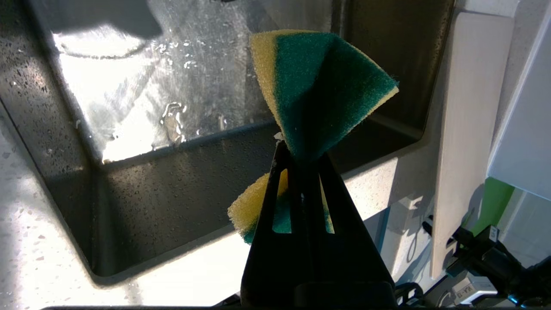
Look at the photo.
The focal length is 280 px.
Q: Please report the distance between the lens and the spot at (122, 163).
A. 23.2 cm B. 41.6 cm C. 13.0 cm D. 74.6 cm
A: B
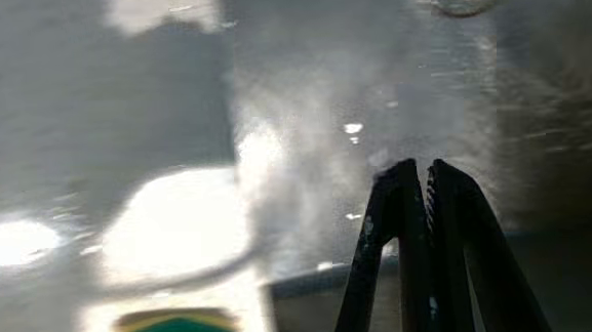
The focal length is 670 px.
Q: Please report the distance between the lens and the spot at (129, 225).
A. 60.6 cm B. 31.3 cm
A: B
